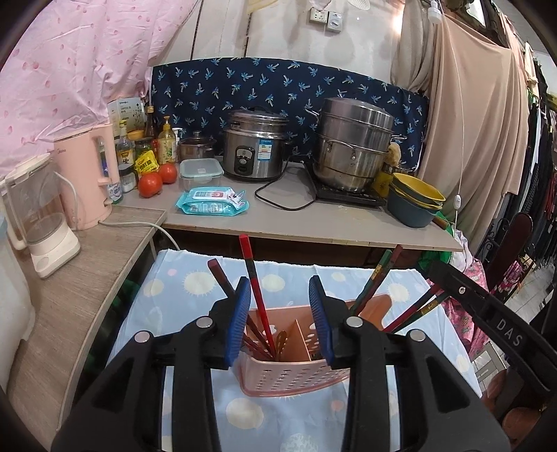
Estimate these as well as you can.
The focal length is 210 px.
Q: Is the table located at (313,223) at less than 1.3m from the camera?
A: yep
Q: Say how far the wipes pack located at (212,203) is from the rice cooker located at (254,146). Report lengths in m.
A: 0.281m
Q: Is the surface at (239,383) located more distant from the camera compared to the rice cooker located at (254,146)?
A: nope
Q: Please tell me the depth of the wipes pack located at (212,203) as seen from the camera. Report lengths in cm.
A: 55.8cm
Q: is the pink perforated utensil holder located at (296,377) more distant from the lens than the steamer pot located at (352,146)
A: nope
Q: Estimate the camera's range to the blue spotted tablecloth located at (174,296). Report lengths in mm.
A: 343mm
